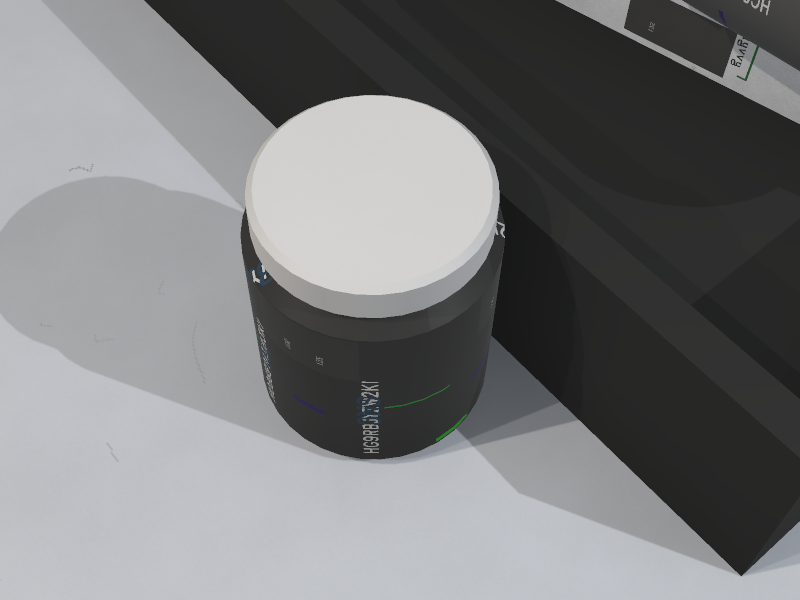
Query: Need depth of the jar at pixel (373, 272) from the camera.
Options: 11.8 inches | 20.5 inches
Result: 11.8 inches
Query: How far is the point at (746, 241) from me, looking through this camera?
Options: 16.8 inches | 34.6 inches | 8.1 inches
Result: 16.8 inches
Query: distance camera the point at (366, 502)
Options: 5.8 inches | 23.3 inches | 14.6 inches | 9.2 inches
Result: 14.6 inches
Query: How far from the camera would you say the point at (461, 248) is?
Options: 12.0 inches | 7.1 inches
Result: 12.0 inches
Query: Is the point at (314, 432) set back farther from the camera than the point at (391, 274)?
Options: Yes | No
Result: Yes
